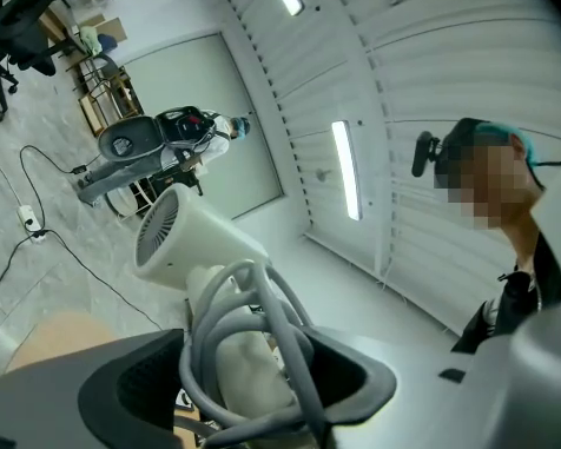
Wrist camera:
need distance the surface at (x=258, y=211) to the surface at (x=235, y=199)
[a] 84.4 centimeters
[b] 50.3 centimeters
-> [b]
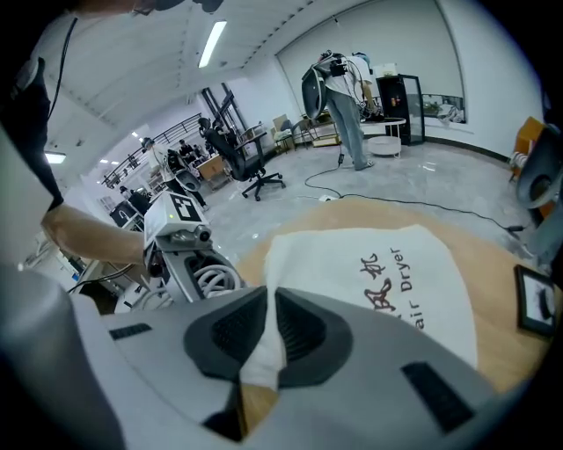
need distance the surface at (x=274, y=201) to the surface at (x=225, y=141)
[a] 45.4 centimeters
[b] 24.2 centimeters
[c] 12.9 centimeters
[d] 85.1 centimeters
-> [d]
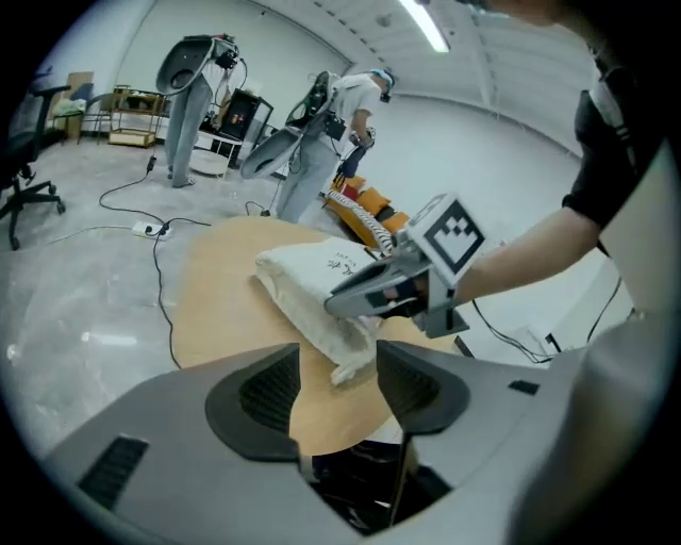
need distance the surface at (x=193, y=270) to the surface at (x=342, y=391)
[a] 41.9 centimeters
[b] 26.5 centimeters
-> [b]
